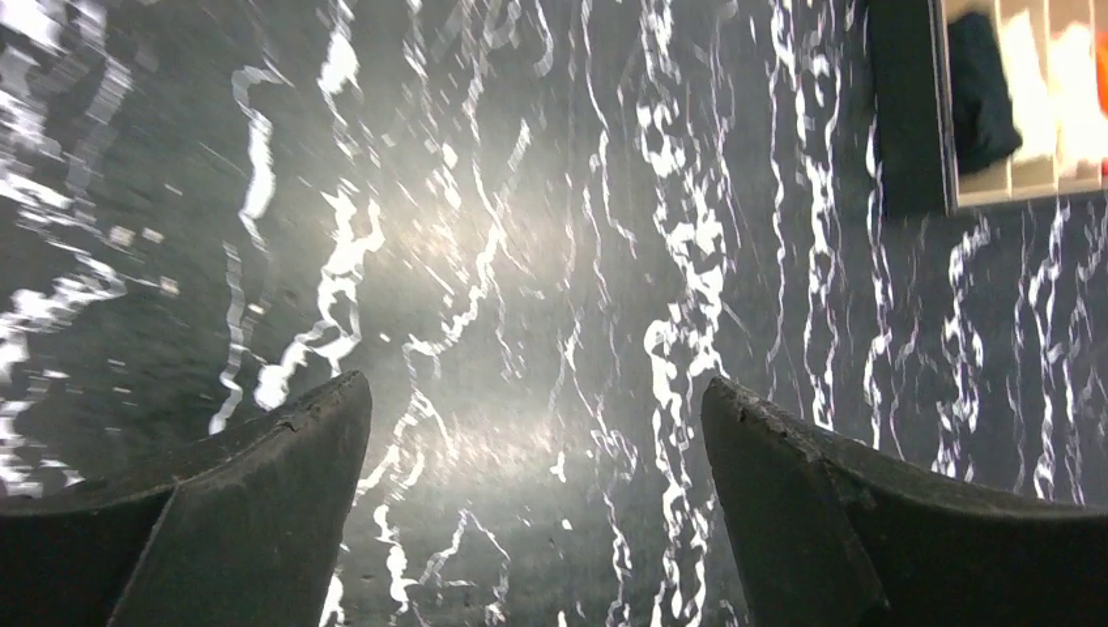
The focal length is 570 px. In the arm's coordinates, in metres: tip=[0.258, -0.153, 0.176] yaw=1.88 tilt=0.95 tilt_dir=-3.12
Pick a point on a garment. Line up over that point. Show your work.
Garment: at (987, 136)
Where the gripper would land: (423, 356)
Gap right in the image: about 0.355 m
Gap up in the image: about 0.144 m
Image right, in the arm's axes = (cos(yaw), sin(yaw)) = (cos(1.88), sin(1.88)) = (-0.304, 0.953)
Image up, in the arm's axes = (-sin(yaw), cos(yaw)) = (-0.953, -0.304)
Move = gap right * image right + gap up * image up = 0.355 * (-0.304, 0.953) + 0.144 * (-0.953, -0.304) = (-0.245, 0.295) m
New position = tip + move = (0.258, -0.153) + (-0.245, 0.295) = (0.013, 0.142) m
Length of the move = sqrt((-0.245)^2 + 0.295^2) = 0.383 m
Lined up to begin with (within 0.02 m)? 0.383 >= 0.02, so no
